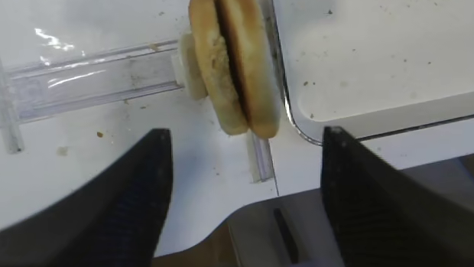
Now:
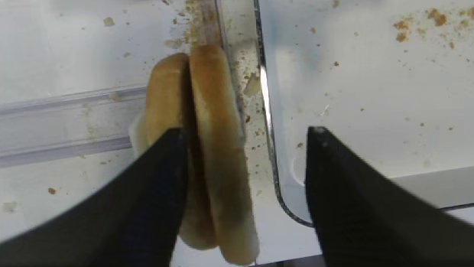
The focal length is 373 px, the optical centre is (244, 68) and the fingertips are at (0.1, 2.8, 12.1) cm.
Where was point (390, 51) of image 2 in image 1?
out of view
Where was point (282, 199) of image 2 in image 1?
[294, 121]
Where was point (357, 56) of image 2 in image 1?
[346, 5]
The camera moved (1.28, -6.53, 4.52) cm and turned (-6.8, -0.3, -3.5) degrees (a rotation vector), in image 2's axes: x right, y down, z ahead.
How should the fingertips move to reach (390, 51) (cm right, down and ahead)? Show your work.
Same point in image 1: out of view, so can't triangulate
Depth ≈ 21.7 cm
Right of the camera = (x - centre x) · depth / focal length = (390 - 244) · 21.7 / 373 = 8.5 cm
Down from the camera = (y - centre y) · depth / focal length = (51 - 68) · 21.7 / 373 = -1.0 cm
Offset = (right, down, depth) - fingertips = (8.5, -1.0, 21.7) - (0.1, 2.8, 12.1) = (8.4, -3.8, 9.6) cm
Between the fingers? no
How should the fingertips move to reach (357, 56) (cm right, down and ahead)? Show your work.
Same point in image 1: (346, 5)
Lens distortion: small
Corrected for the turn = (346, 5) rotated by (6.8, 0.3, 3.5) degrees = (356, -35)
Disparity in y = -35 - 56 = -91 px
Pixels from centre = -35 - 68 = -103 px
Depth = (focal length · move down - pixels from centre · move ahead) / disparity = (373 · (-6.53) - (-103) · 4.52) / (-91) = (-2435.69 - (-465.56)) / (-91) = -1970.13 / (-91) = 21.6 cm
Right of the camera = (x - centre x) · depth / focal length = (357 - 244) · 21.6 / 373 = 6.5 cm
Down from the camera = (y - centre y) · depth / focal length = (56 - 68) · 21.6 / 373 = -0.7 cm
Offset = (right, down, depth) - fingertips = (6.5, -0.7, 21.6) - (0.1, 2.8, 12.1) = (6.4, -3.5, 9.5) cm
Between the fingers? no
